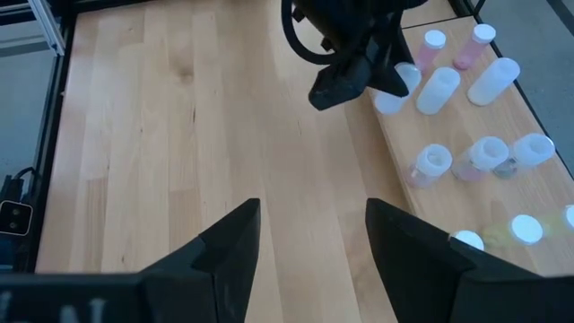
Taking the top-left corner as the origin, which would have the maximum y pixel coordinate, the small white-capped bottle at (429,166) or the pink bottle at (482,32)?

The small white-capped bottle.

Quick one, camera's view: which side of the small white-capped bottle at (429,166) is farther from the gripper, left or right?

Right.

